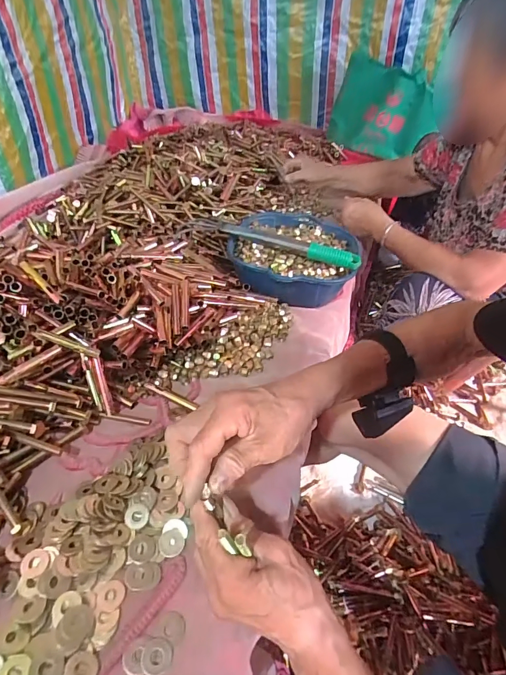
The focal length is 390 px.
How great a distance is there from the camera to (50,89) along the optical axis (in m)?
1.110

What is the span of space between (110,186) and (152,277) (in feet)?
1.458

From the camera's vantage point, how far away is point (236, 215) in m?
0.872

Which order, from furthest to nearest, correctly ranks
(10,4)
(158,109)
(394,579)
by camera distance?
(158,109) > (10,4) > (394,579)

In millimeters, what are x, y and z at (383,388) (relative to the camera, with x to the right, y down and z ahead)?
(135, 52, 408)

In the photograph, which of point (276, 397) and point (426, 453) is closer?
point (276, 397)

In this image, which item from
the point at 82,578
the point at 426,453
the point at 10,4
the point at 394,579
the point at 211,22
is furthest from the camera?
the point at 211,22

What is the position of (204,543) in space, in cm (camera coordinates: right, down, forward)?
(-4.0, 16.9, 32.5)

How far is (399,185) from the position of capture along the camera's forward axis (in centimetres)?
104.7

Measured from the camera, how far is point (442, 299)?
2.395 feet

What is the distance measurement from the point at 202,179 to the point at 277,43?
730 millimetres

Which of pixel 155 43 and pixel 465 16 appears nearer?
pixel 465 16

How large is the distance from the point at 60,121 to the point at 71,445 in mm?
1088

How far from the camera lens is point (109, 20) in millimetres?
1248

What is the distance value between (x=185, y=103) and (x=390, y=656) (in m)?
1.688

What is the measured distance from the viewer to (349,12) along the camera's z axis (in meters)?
1.248

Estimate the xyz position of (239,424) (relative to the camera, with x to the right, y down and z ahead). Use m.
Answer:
(-0.011, 0.071, 0.322)

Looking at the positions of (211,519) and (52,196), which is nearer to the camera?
(211,519)

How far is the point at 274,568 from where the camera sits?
32.2cm

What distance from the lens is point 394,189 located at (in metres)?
1.053

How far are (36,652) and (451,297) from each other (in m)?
0.761

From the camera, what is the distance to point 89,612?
0.341 metres

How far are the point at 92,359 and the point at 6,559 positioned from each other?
222mm
